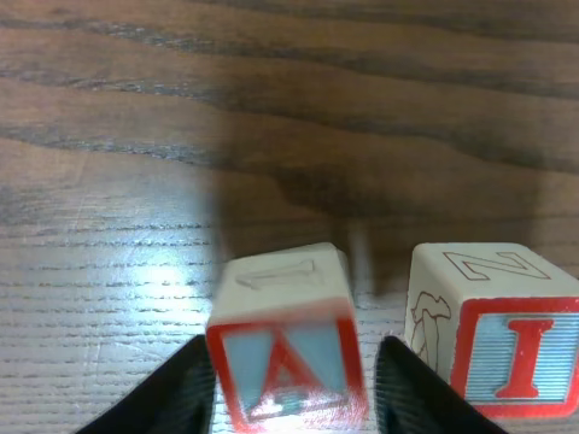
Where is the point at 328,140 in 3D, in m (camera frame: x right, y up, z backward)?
(0.010, 0.019, -0.097)

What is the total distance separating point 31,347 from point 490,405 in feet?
0.400

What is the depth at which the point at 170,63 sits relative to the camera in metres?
0.092

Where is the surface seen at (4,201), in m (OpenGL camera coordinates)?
(-0.074, 0.004, -0.101)

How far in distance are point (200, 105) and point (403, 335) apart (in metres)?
0.084

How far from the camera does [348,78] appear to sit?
9.3 centimetres

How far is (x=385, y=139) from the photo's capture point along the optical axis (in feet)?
0.319

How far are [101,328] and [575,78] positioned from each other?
14.1cm

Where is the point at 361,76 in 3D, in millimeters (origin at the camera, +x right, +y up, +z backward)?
(17, 33, -93)

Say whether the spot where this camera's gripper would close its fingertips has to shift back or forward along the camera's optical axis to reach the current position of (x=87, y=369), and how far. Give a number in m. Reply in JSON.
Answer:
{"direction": "forward", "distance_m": 0.021}

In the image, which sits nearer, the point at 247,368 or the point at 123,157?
the point at 247,368

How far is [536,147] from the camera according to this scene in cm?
9.8

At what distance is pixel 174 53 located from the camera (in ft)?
0.300

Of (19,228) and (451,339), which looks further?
(19,228)

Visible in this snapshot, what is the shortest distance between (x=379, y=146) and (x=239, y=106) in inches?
1.41

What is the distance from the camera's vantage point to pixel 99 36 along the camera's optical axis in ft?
0.296

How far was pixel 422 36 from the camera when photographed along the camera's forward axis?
0.091 meters

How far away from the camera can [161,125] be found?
3.78 inches

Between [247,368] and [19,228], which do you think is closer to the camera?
[247,368]

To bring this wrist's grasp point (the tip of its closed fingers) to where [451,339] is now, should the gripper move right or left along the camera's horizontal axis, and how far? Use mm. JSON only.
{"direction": "right", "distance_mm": 33}

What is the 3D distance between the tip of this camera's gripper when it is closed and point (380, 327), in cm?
3.2

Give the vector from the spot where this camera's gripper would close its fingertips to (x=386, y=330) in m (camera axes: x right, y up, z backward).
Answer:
(0.028, 0.001, -0.018)

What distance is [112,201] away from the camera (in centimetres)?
10.1

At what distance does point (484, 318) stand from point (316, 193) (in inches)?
1.88

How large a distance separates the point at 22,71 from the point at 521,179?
4.97 inches
